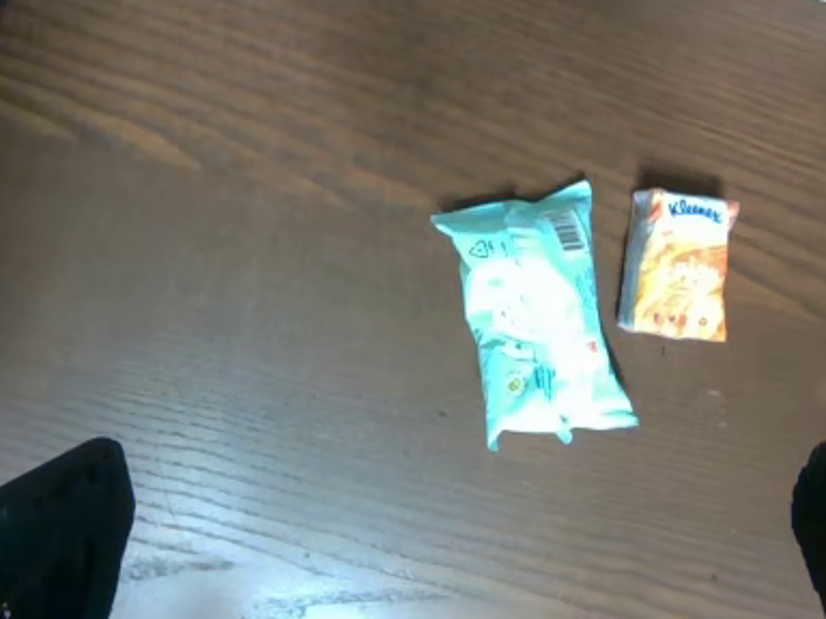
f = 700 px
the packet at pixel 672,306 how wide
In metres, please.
0.049 m, roughly.
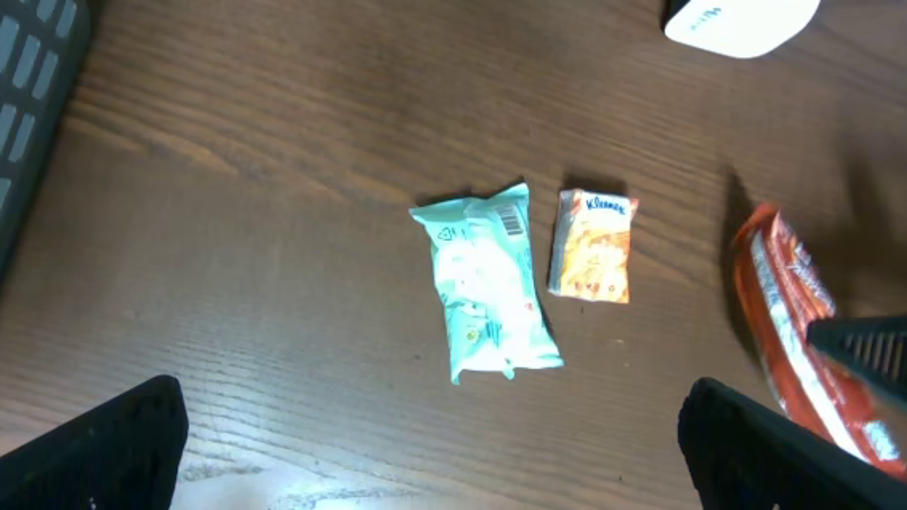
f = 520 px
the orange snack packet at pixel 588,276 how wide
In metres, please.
0.049 m, roughly.
